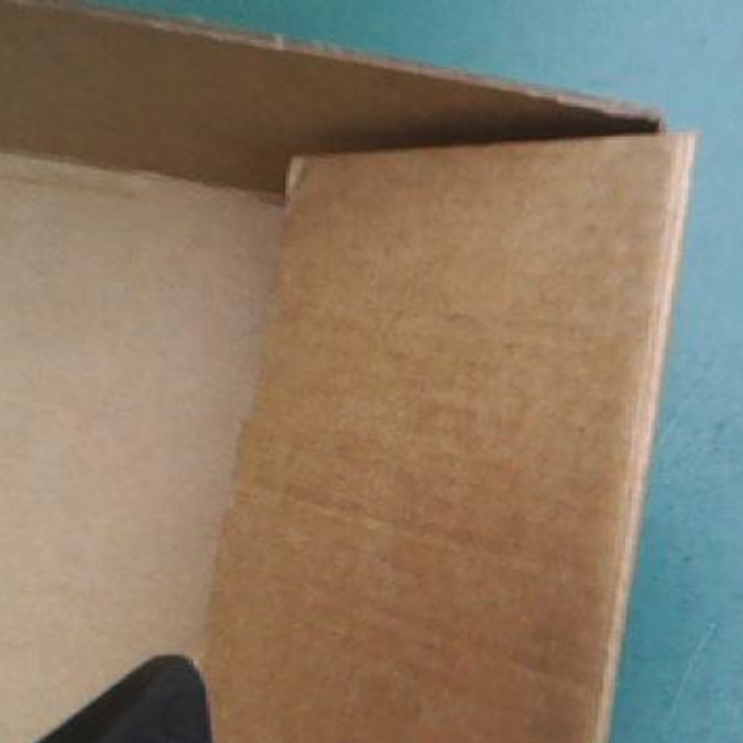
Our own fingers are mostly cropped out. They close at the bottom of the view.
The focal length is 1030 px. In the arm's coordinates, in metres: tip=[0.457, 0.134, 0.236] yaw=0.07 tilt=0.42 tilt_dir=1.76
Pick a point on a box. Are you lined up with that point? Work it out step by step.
Box: pixel (103, 429)
Spot straight below the gripper: (521, 666)
Gap right in the image ≈ -0.116 m
Gap up in the image ≈ 0.046 m
Image right, in the arm's axes = (cos(yaw), sin(yaw)) = (cos(0.07), sin(0.07)) = (0.998, 0.070)
Image up, in the arm's axes = (-sin(yaw), cos(yaw)) = (-0.070, 0.998)
Move = gap right × image right + gap up × image up = -0.116 × (0.998, 0.070) + 0.046 × (-0.070, 0.998) = (-0.119, 0.038) m
New position = tip + move = (0.457, 0.134) + (-0.119, 0.038) = (0.338, 0.172) m
Length of the move = √((-0.119)² + 0.038²) = 0.125 m
Lined up (within 0.02 m)? 0.125 ≥ 0.02, so no
